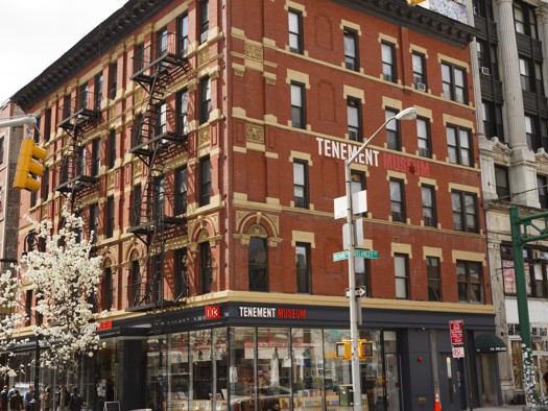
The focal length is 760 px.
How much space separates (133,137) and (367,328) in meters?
14.8

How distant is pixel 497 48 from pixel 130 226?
25.8m

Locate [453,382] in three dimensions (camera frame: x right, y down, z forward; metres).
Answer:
(8.44, 8.32, 35.33)

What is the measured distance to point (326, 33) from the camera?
117 ft

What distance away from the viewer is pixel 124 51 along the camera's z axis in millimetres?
39771

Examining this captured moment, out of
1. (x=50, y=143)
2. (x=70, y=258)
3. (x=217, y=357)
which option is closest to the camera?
(x=217, y=357)

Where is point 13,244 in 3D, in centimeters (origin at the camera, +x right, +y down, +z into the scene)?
(-1727, 259, 5038)

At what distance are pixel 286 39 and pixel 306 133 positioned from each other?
434 cm

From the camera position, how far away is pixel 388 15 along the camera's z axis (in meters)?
38.6

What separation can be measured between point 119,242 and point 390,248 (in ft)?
43.9

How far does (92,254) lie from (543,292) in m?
25.5

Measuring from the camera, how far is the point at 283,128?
108 ft

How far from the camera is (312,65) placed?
34.7m

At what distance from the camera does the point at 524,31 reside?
160 feet

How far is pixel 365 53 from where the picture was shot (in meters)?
37.3

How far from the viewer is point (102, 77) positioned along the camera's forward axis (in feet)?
137

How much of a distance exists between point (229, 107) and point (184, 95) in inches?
170

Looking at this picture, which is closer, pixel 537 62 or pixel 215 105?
pixel 215 105

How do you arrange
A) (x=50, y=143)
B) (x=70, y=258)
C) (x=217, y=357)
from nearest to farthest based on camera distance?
(x=217, y=357) < (x=70, y=258) < (x=50, y=143)

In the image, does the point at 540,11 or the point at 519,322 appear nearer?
the point at 519,322

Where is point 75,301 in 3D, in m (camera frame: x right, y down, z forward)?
(-9.44, 4.60, 36.18)

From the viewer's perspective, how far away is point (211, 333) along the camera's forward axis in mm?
30890
